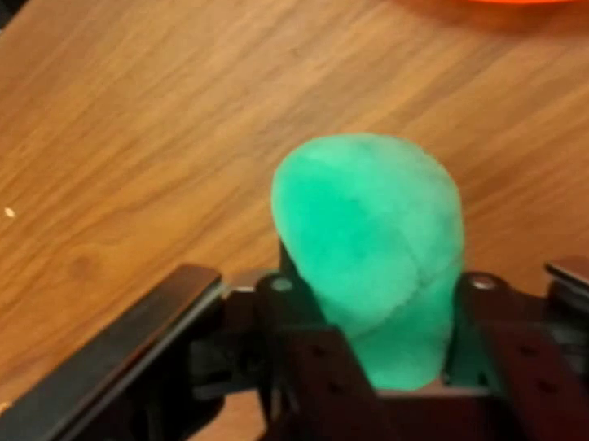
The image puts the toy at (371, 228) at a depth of 5.3 inches.
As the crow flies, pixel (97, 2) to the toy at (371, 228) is 7.4 inches.
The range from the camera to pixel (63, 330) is 11.4 inches.
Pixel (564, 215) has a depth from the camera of 8.2 inches.
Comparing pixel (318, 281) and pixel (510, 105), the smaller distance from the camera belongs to pixel (318, 281).
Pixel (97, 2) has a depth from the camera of 10.1 inches.
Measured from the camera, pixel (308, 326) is 4.2 inches away.
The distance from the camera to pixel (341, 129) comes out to 9.0 inches.
